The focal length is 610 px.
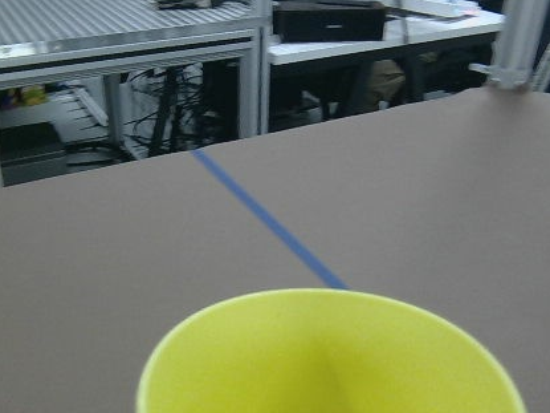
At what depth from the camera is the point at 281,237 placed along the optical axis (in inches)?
17.42

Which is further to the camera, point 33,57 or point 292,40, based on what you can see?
point 292,40

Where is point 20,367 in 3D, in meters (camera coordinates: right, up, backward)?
(-0.138, -0.087, -0.330)

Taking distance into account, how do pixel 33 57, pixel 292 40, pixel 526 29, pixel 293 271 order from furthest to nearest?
1. pixel 292 40
2. pixel 33 57
3. pixel 526 29
4. pixel 293 271

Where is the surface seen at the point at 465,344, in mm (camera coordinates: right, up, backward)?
(41, -30, -132)

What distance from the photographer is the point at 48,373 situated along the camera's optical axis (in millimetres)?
326

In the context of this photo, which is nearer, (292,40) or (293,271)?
(293,271)

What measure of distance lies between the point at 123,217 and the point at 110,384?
0.566 ft

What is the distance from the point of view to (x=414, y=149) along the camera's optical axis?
0.572 m

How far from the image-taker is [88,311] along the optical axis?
1.217ft

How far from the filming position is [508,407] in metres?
0.117

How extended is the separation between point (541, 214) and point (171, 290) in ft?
0.922

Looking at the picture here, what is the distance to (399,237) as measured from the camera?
0.441m

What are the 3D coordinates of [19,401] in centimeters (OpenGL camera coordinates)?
(-13.0, -9.9, -30.9)

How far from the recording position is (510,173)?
1.728 feet

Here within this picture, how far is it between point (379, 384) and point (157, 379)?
56 mm

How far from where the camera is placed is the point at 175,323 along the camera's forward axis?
0.362m

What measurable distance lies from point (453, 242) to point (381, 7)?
988 millimetres

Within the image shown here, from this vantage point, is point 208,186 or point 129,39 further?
point 129,39

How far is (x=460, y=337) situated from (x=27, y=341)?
0.930 feet

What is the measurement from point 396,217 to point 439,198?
0.047 m

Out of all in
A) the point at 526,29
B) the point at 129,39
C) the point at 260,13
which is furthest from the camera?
the point at 260,13

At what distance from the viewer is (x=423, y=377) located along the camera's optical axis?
142 mm
